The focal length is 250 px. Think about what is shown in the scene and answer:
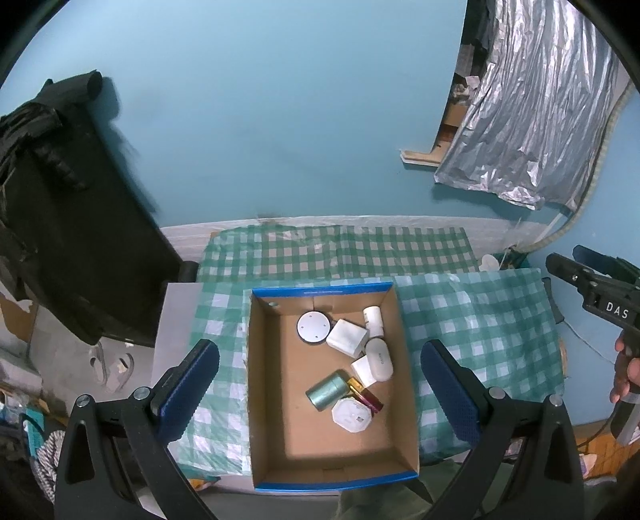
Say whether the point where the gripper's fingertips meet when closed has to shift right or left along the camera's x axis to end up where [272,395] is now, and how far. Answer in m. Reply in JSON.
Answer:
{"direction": "left", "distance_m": 0.086}

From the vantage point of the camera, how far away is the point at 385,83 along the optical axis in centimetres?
50.2

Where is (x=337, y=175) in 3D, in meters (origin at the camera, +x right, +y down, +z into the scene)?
(0.056, -0.319, 0.799)

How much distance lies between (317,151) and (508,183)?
2.409ft

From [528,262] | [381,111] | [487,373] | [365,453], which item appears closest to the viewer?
[365,453]

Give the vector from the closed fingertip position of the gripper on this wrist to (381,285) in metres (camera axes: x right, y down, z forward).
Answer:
(0.095, -0.008, 0.245)

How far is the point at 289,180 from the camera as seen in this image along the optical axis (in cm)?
80.9

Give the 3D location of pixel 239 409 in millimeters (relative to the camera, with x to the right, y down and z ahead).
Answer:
(-150, 260, 377)

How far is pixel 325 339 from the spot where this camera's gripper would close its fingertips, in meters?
0.306

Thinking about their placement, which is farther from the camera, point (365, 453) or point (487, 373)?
point (487, 373)

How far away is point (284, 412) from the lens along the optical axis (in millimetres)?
364

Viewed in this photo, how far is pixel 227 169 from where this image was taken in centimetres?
74.2

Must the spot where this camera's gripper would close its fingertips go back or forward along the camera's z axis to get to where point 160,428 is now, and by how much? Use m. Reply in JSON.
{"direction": "back", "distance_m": 0.080}

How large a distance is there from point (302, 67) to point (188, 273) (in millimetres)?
1048

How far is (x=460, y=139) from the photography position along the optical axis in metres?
0.579

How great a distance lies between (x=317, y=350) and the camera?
42.6cm

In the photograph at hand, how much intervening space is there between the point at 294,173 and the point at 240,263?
40.6 centimetres

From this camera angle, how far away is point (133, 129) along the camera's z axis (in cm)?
52.3

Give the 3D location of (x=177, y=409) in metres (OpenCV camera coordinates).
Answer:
(-0.050, 0.049, 0.064)

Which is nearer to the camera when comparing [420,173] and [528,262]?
[420,173]

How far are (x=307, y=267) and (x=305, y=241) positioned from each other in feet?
0.368

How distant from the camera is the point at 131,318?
0.727 m

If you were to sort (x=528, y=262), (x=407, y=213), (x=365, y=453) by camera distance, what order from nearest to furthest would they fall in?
(x=365, y=453), (x=407, y=213), (x=528, y=262)

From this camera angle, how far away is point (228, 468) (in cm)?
31.1

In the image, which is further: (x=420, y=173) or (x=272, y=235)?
(x=272, y=235)

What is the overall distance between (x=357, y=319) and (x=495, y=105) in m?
0.728

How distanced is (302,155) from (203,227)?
0.554 metres
